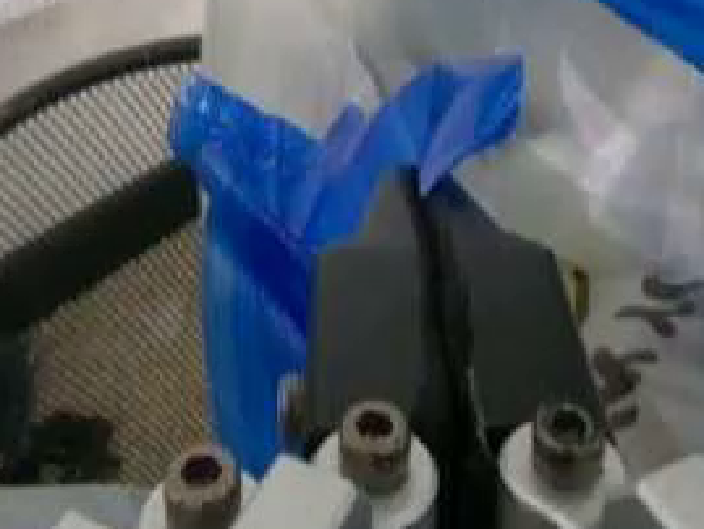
### depth from camera for the spot at pixel 344,299
Give it in cm. Number only.
10.3

### Relative to the camera, is the spot at pixel 95,184 nearer than the spot at pixel 694,527? (yes/no)
no

### How far off is the spot at pixel 378,399 from whoever took this picture in cm? Number only.
9.2

